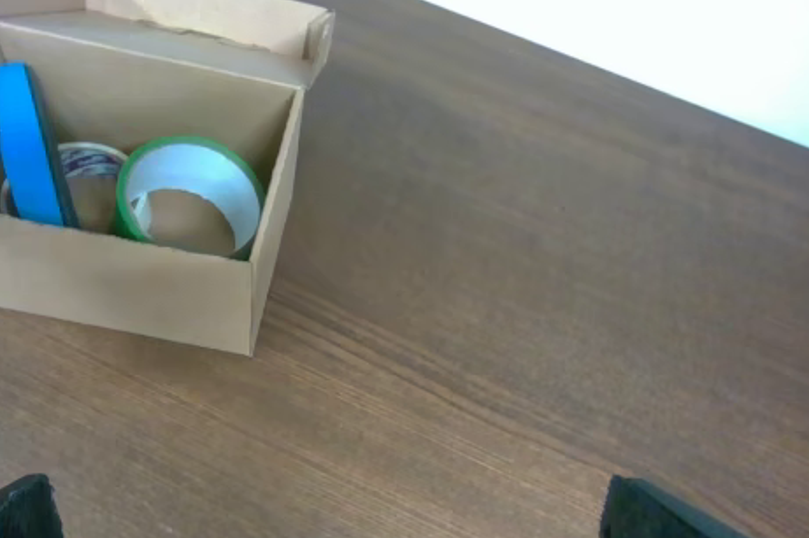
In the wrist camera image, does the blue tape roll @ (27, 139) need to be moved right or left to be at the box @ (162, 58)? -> Right.
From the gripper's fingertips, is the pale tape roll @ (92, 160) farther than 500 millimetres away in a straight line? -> No.
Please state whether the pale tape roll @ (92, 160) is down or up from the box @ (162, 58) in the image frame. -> Down.
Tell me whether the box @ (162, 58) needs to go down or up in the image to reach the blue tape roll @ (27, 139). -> Down.
